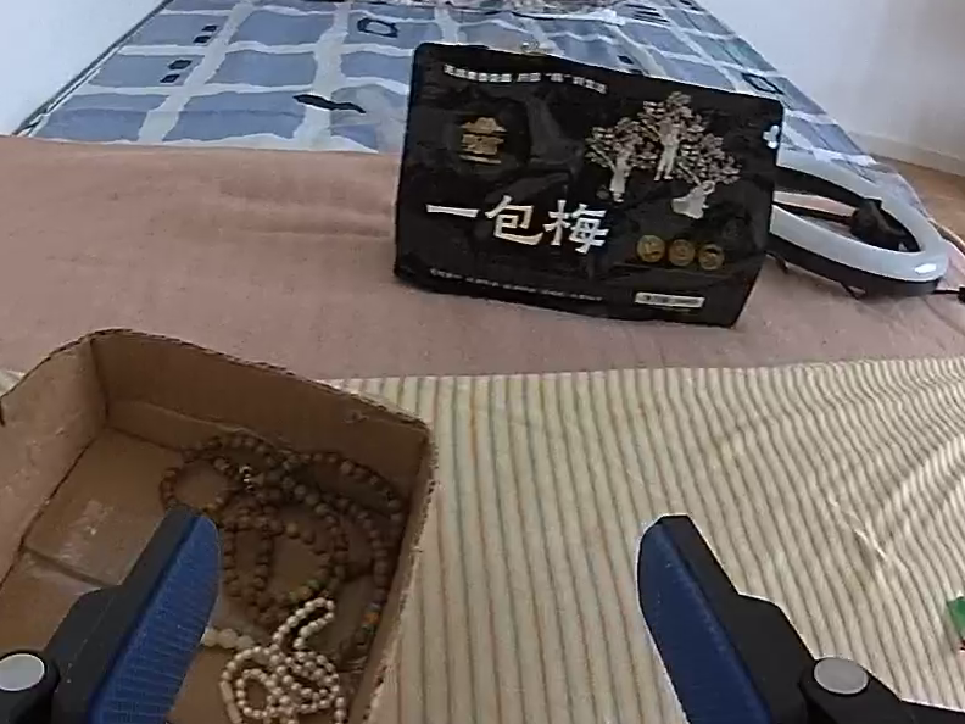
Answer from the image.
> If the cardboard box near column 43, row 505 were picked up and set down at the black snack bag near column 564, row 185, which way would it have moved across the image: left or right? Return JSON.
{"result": "right"}
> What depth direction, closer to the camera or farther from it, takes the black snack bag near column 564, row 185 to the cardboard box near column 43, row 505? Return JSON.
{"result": "closer"}
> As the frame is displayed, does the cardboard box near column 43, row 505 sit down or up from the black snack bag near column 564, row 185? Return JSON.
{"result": "down"}
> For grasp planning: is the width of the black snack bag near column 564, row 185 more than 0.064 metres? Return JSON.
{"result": true}
